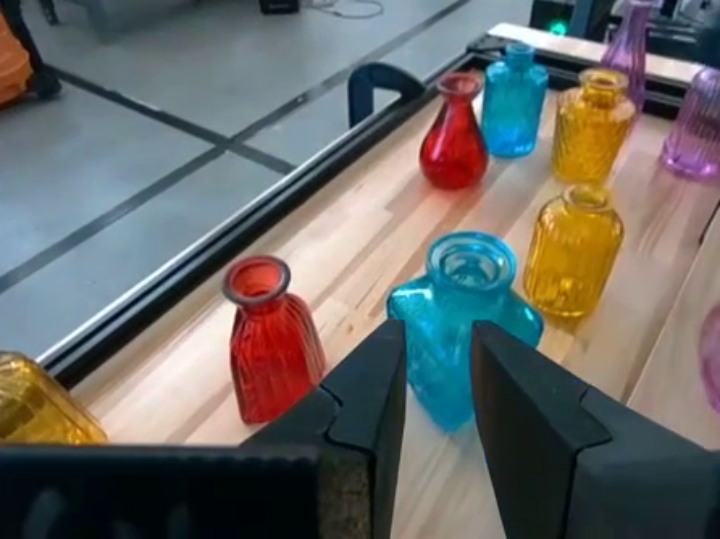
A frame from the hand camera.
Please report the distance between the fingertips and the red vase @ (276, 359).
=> about 21.3 centimetres
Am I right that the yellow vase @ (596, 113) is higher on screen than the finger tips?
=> yes
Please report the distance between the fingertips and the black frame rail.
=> about 34.5 centimetres
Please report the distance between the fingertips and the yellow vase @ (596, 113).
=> about 44.2 centimetres
